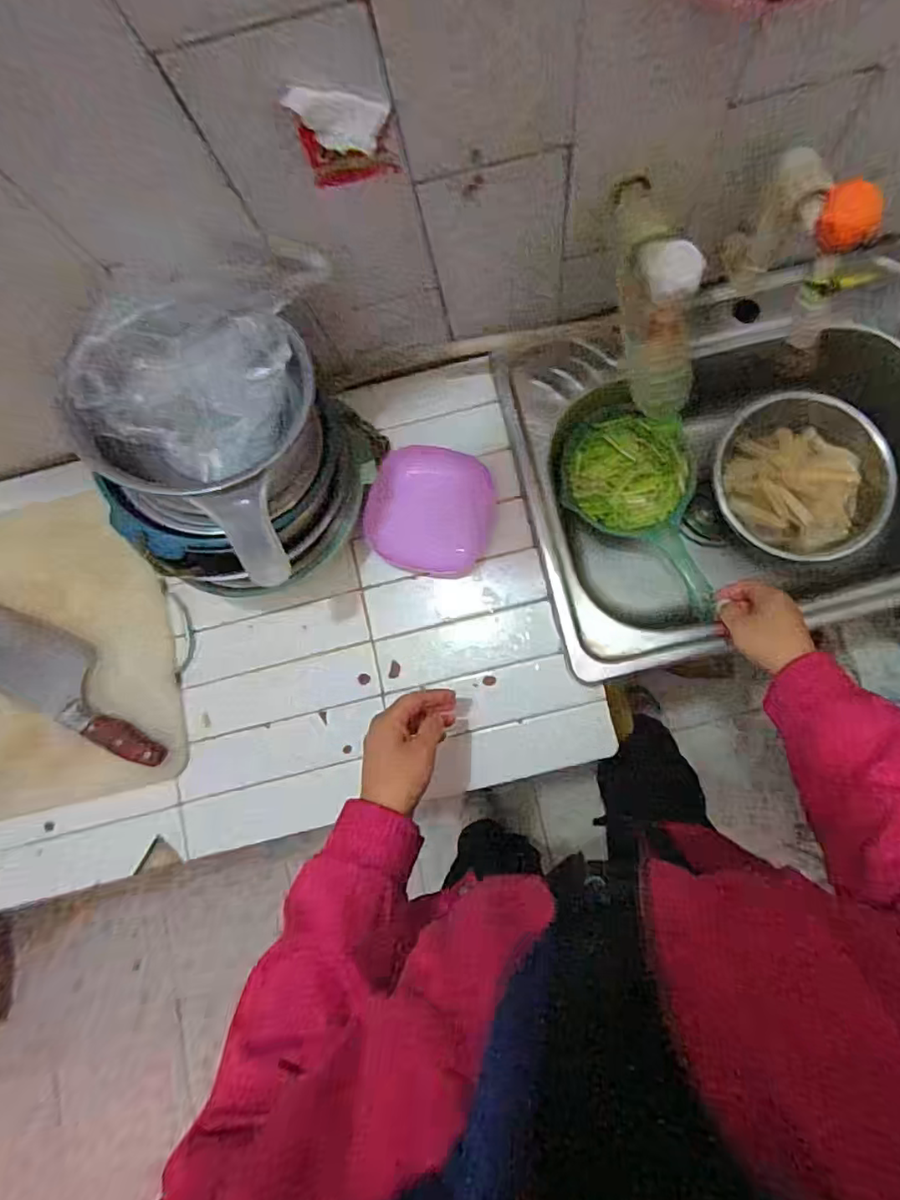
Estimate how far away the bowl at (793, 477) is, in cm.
73.5
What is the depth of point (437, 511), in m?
0.641
